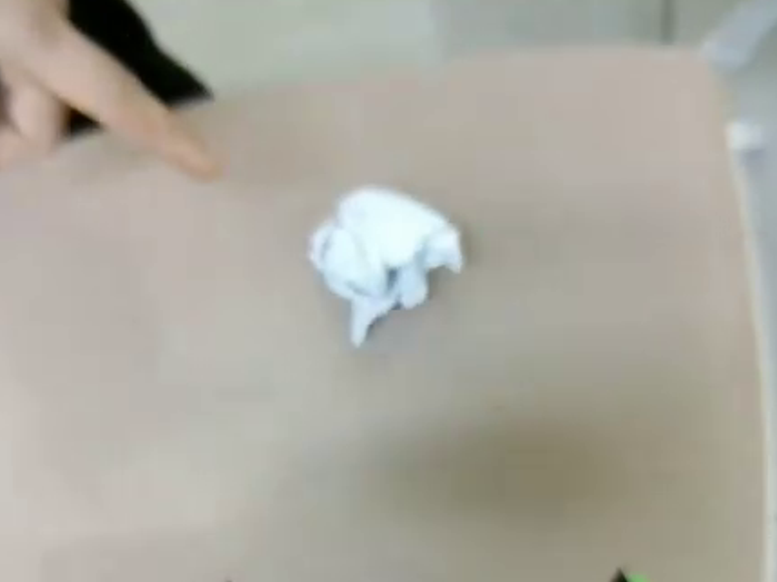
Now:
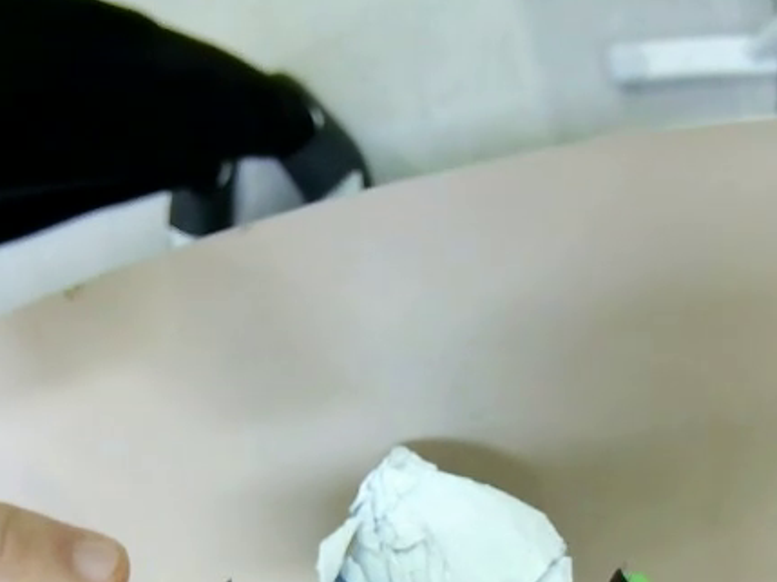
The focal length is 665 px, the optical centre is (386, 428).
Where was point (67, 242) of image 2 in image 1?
hidden
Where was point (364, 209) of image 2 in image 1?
[362, 86]
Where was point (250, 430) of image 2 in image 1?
[281, 194]
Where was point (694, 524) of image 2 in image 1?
[529, 251]
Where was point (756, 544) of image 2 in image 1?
[567, 266]
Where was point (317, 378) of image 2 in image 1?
[325, 165]
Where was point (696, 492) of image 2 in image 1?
[529, 232]
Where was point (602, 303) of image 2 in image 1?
[477, 134]
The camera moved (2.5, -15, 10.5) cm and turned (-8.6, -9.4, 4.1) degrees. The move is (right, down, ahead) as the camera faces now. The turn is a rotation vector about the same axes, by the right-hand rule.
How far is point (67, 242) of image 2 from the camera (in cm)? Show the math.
Same point in image 1: hidden, so can't triangulate
Depth ≈ 112.4 cm
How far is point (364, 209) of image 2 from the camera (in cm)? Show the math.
Same point in image 1: (362, 86)
Lens distortion: too large to triangulate
Depth ≈ 15.1 cm
